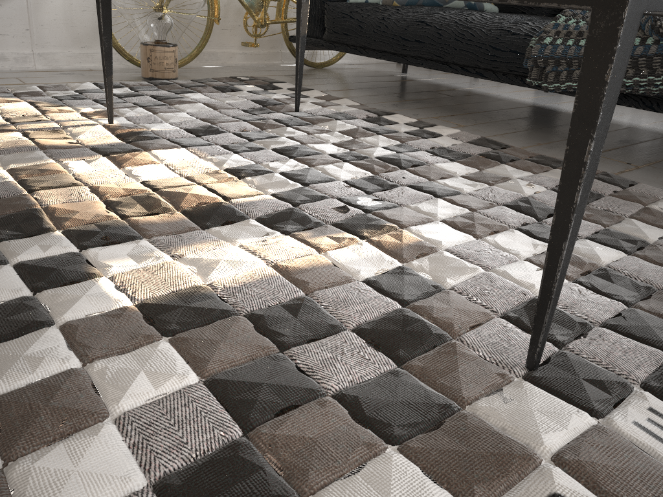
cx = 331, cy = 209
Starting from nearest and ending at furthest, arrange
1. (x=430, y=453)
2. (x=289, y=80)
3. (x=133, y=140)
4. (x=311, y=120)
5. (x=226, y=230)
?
1. (x=430, y=453)
2. (x=226, y=230)
3. (x=133, y=140)
4. (x=311, y=120)
5. (x=289, y=80)

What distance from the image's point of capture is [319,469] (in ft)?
1.76

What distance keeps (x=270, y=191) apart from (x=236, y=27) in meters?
2.28

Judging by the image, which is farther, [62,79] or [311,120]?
[62,79]

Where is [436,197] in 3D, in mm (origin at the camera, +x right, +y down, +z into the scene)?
(245, -27, 1336)

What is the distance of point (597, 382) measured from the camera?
2.28 feet

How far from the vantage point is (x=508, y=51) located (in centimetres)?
202

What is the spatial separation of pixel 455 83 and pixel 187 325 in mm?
2900

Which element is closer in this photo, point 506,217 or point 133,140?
point 506,217

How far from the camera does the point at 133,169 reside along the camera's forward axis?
134 cm

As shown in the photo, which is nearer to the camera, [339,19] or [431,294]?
[431,294]

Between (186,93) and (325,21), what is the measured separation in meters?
0.84

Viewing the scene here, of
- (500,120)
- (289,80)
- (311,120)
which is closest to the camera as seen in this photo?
(311,120)

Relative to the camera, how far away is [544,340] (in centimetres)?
70

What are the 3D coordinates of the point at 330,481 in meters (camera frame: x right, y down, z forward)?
(0.00, 0.25, 0.53)

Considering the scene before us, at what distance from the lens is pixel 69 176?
49.2 inches

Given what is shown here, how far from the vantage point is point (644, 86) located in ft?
5.49

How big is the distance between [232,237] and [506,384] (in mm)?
539

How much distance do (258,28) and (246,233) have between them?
260 cm

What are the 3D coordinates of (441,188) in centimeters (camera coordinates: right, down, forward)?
(27, -5, 139)

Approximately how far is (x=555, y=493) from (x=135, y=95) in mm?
2025

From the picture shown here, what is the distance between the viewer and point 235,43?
331cm

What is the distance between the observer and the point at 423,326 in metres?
0.79
